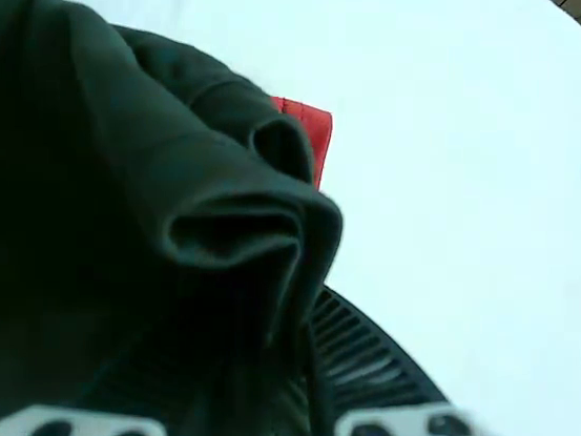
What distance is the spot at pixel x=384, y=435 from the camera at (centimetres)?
7.4 cm.
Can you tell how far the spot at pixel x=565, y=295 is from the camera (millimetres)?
286 mm.
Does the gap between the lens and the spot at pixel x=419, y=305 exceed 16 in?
Nope.
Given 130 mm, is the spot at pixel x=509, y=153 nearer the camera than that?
Nope.
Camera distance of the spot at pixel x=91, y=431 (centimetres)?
7.3 cm.
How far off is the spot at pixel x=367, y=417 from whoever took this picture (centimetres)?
7.7 cm.
